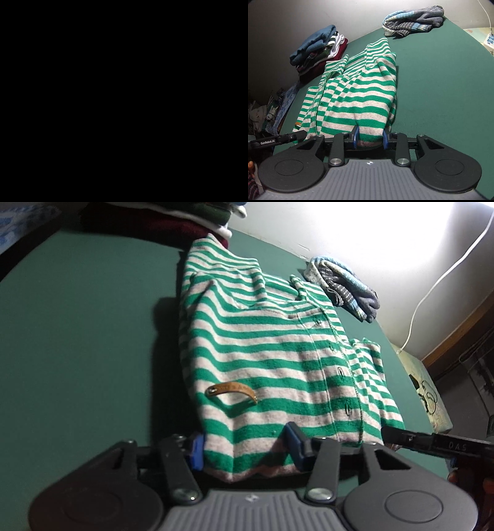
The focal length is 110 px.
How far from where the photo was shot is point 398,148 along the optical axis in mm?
68

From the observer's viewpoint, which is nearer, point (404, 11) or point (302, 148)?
point (302, 148)

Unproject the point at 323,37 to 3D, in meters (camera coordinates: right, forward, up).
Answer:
(-0.183, 0.373, 0.240)

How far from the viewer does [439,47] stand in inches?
8.70

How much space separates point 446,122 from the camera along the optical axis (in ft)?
0.430

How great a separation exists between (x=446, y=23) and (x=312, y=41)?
0.509 metres

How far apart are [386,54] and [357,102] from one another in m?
0.114

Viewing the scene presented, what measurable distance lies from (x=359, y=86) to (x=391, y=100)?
0.064 metres

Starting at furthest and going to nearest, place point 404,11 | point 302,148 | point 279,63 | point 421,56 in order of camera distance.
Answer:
point 279,63 → point 404,11 → point 421,56 → point 302,148

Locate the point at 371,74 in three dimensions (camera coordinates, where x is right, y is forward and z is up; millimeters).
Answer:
(3, 206, 46)

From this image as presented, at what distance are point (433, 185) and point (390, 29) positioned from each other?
1.429 feet

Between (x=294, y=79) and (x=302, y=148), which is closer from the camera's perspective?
(x=302, y=148)

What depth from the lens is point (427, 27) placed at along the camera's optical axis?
27.5cm

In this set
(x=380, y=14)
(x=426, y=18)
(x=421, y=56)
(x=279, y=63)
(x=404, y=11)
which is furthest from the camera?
(x=279, y=63)

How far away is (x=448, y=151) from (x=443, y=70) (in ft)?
0.582

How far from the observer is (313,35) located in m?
0.428

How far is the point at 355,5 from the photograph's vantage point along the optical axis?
0.414 metres

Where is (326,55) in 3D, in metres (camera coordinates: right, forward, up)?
(-0.176, 0.414, 0.177)

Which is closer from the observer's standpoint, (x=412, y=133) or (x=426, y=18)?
(x=412, y=133)

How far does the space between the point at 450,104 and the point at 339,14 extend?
0.605m

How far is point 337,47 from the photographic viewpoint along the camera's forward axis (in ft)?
1.498

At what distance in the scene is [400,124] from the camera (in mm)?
167

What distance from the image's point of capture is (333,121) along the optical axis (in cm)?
15.7
